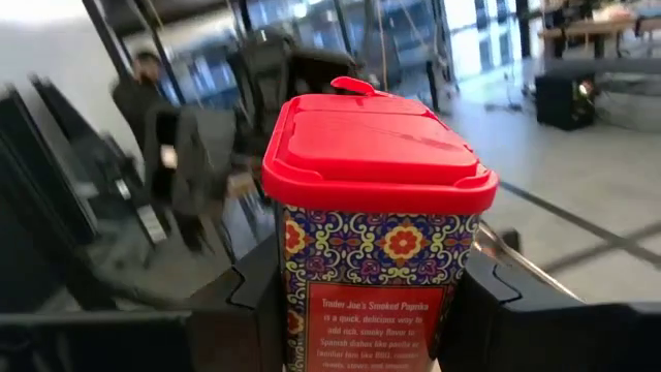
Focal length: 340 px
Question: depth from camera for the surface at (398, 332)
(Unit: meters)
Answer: 0.073 m from the camera.

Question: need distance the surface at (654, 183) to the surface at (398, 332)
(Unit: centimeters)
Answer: About 281.1 cm, straight-line.

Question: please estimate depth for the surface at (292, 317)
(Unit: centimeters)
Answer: Looks like 7.2 cm.

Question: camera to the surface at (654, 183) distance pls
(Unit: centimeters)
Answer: Depth: 205.4 cm.

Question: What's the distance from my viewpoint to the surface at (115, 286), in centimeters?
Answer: About 55.8 cm.

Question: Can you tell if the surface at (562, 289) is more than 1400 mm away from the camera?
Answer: no

